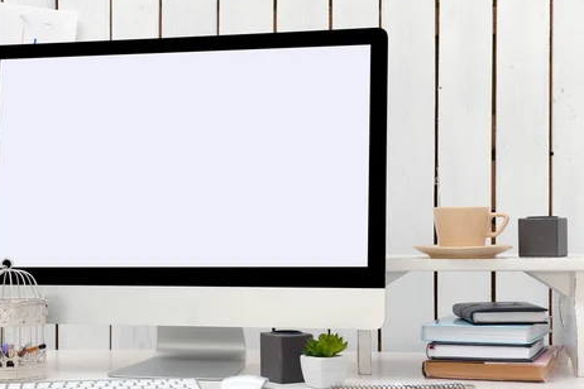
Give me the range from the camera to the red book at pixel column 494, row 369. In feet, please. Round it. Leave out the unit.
6

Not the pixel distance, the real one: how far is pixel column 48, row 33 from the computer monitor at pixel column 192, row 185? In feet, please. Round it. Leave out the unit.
2

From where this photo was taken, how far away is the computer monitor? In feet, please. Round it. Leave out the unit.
6

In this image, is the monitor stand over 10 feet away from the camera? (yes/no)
no

